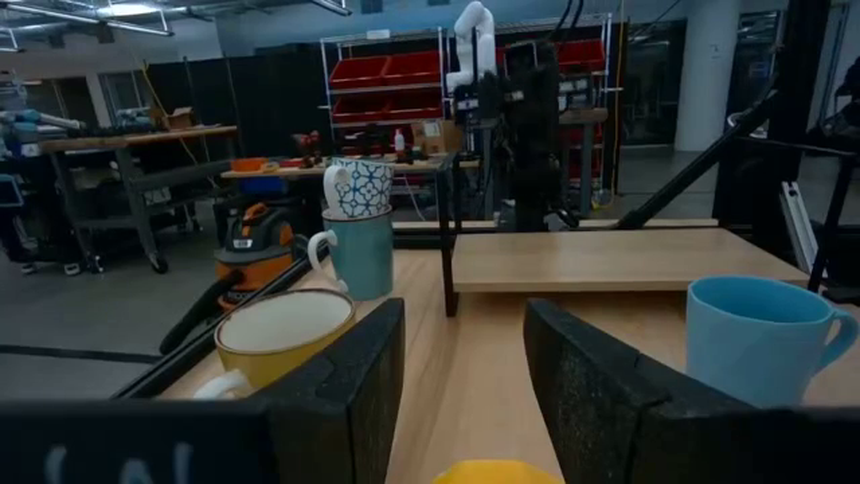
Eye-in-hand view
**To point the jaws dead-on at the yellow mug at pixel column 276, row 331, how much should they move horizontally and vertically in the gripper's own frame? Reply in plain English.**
Aligning the claw with the yellow mug at pixel column 276, row 331 in the gripper's own frame takes 11.5 cm left and 9.6 cm down.

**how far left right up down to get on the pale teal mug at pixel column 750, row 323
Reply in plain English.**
21.1 cm right and 9.8 cm down in the gripper frame.

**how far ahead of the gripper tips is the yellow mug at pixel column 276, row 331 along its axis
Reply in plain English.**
That'd be 15.4 cm.

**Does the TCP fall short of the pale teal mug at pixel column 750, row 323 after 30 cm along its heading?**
no

